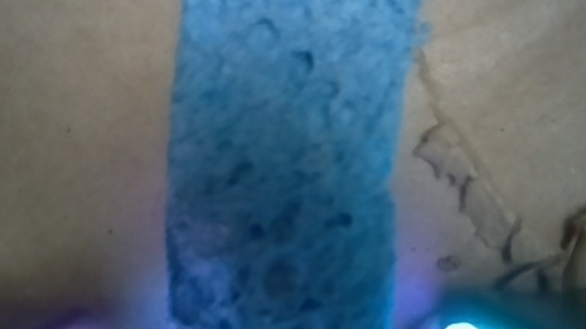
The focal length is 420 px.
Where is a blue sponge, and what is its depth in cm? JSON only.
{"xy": [299, 32], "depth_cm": 5.9}
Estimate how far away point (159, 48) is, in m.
0.06
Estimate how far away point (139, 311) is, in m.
0.07
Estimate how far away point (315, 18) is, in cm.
5.9
